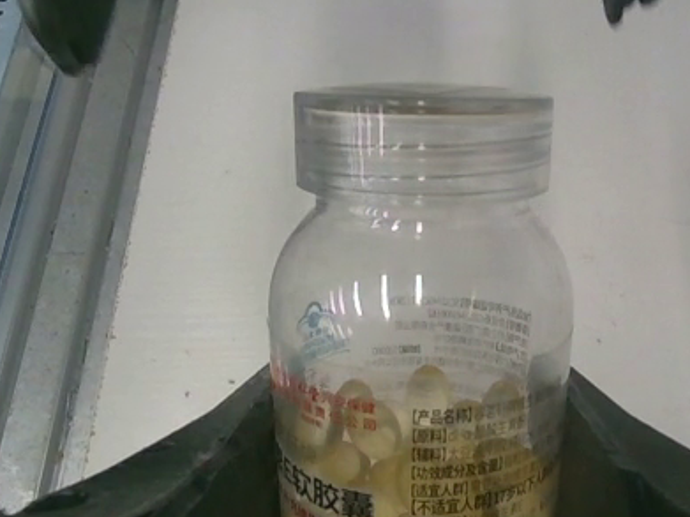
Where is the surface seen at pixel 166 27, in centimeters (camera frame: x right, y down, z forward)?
(-10.1, -13.2, 41.4)

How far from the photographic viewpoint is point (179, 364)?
0.321 metres

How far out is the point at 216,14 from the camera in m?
0.412

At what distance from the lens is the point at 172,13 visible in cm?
41.8

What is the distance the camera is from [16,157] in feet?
1.263

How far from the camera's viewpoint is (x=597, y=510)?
0.308ft

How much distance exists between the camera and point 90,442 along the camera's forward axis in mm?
310

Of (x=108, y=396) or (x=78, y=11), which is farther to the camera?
(x=108, y=396)

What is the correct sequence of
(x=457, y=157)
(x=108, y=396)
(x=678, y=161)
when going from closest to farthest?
(x=457, y=157) → (x=108, y=396) → (x=678, y=161)

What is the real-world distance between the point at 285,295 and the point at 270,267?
233 millimetres

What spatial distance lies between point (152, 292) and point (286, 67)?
0.144 m

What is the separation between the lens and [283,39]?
399 millimetres

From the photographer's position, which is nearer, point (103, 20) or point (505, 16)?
point (103, 20)

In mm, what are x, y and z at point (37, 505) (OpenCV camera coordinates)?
(-33, 27, 76)

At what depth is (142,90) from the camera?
396mm

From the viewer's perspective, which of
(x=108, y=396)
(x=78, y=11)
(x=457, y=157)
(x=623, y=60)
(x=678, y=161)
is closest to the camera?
(x=457, y=157)

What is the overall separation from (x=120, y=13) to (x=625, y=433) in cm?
40.6

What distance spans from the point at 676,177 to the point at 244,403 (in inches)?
11.69

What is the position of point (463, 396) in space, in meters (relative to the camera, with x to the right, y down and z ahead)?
(0.017, 0.020, 0.096)

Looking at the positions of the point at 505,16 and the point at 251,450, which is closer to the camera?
the point at 251,450

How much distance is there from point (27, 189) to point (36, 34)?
0.283 metres

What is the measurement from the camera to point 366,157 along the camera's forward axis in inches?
3.75

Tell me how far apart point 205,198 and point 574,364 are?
0.651ft
